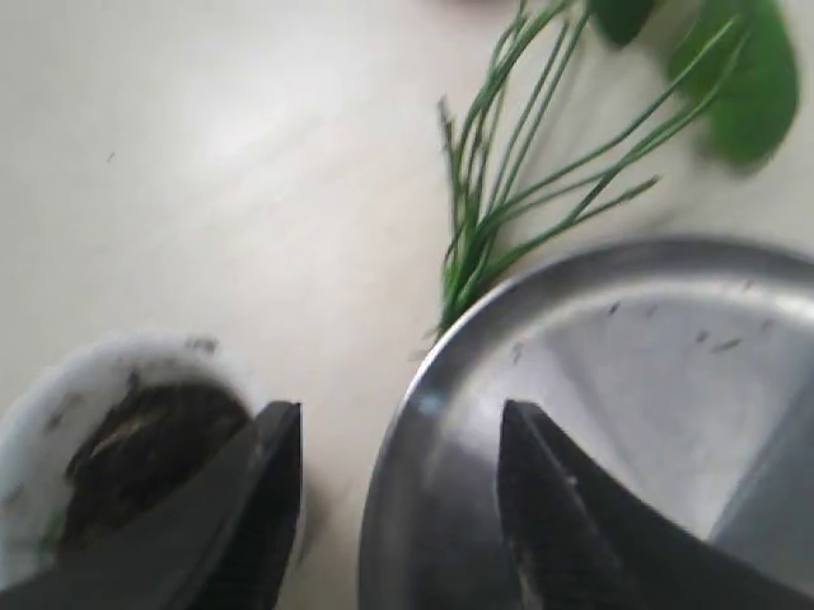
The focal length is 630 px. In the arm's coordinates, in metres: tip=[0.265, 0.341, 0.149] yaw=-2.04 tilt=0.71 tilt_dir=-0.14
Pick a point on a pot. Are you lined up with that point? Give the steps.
Pot: pixel (38, 420)
Where the gripper would land if it went straight down: (497, 463)
Offset right in the image ≈ -0.158 m
Offset up in the image ≈ 0.013 m
Image right, in the arm's axes = (cos(yaw), sin(yaw)) = (cos(-2.04), sin(-2.04)) = (-0.452, -0.892)
Image up, in the arm's axes = (-sin(yaw), cos(yaw)) = (0.892, -0.452)
Move = offset right × image right + offset up × image up = -0.158 × (-0.452, -0.892) + 0.013 × (0.892, -0.452) = (0.083, 0.135) m
Target = tip + move = (0.265, 0.341) + (0.083, 0.135) = (0.348, 0.476) m
Distance to move = √(0.083² + 0.135²) = 0.158 m
Lined up (within 0.02 m)? 0.158 ≥ 0.02, so no
